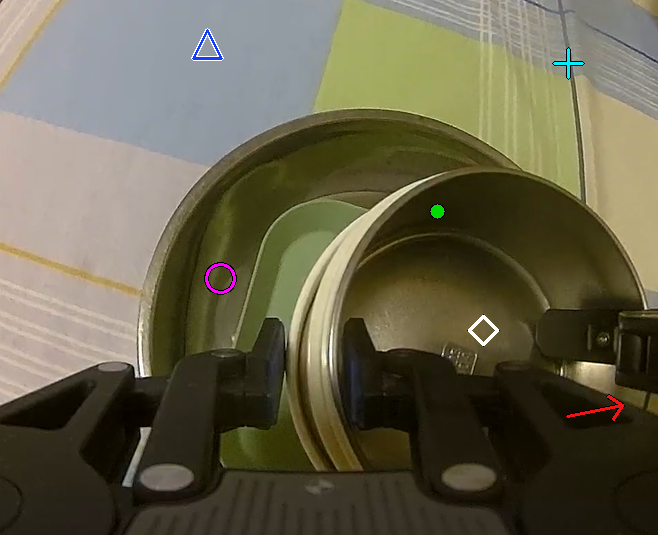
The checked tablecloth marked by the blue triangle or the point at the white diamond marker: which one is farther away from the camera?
The checked tablecloth marked by the blue triangle.
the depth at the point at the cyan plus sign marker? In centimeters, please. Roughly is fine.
33 centimeters.
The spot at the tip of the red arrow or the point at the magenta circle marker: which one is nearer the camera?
The spot at the tip of the red arrow.
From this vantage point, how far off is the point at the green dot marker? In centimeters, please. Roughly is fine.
17 centimeters.
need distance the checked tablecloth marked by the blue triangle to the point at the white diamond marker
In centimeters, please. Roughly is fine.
22 centimeters.
